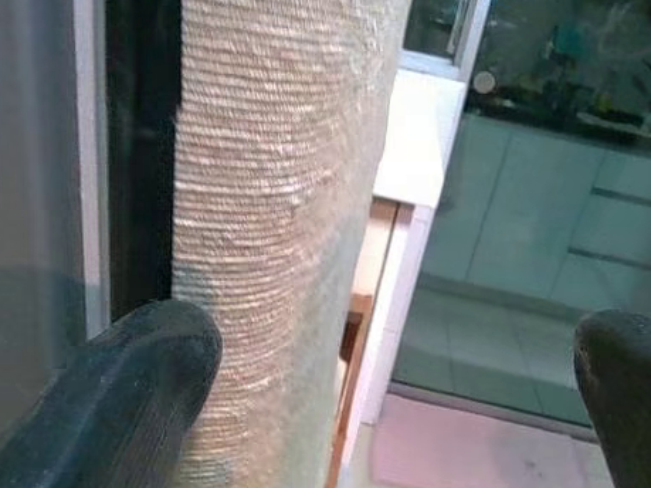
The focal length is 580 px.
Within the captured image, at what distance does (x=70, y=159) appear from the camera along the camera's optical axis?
9.9 centimetres

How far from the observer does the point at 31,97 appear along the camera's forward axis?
0.314ft

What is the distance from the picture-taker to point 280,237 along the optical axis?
11.1 cm

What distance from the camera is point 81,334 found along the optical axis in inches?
4.52

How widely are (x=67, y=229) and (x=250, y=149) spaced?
0.037 m

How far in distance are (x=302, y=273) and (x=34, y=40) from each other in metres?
0.062

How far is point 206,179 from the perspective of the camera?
0.322ft

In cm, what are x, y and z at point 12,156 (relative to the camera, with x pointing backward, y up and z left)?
(-10.0, 1.5, 5.3)

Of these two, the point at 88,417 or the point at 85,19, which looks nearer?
the point at 88,417

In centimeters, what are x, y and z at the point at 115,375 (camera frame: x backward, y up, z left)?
(-7.0, -1.6, 2.5)

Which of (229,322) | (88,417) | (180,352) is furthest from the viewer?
(229,322)

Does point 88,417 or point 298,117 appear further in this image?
point 298,117

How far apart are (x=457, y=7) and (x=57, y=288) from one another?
3.794 feet

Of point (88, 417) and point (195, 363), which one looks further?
point (195, 363)

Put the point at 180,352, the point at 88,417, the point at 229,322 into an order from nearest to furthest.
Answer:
the point at 88,417 < the point at 180,352 < the point at 229,322

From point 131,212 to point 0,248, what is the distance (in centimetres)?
3.0

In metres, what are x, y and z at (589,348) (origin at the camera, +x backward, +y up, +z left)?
(-0.094, -0.017, -0.044)

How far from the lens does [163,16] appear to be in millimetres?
86

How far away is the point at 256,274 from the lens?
0.359 feet

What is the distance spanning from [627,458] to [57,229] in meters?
0.101

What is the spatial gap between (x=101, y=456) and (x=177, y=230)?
47mm

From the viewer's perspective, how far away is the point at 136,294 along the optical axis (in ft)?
0.350

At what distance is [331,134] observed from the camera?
11.6cm
